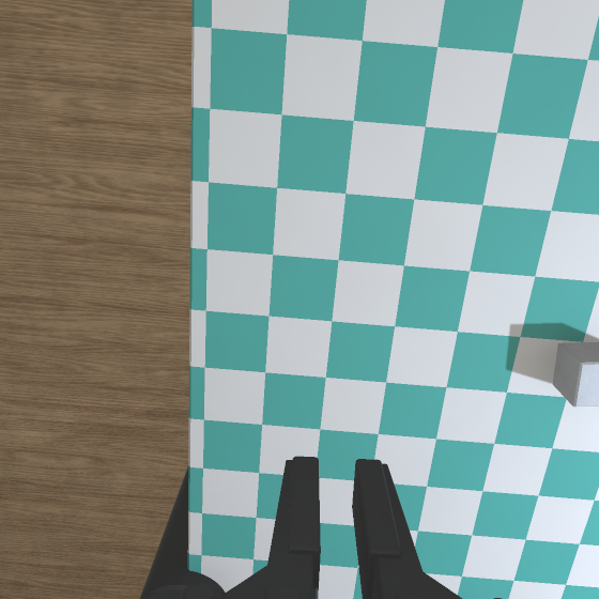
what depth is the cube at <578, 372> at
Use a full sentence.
The distance from the camera to the cube at <578, 372> is 372mm.
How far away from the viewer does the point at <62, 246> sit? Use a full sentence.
From the viewpoint of this photo, the point at <62, 246> is 1290mm away.
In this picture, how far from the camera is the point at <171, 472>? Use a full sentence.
From the viewpoint of this photo, the point at <171, 472> is 1512mm away.
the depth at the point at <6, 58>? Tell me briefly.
Measured from the camera, the point at <6, 58> is 1147mm away.
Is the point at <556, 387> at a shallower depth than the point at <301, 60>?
no
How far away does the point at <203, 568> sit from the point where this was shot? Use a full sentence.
The estimated depth of the point at <203, 568> from the camera is 490mm.
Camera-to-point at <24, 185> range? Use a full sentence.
In camera coordinates, the point at <24, 185> has a depth of 1241mm.
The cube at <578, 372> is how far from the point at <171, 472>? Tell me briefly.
The point at <171, 472> and the cube at <578, 372> are 1369mm apart.
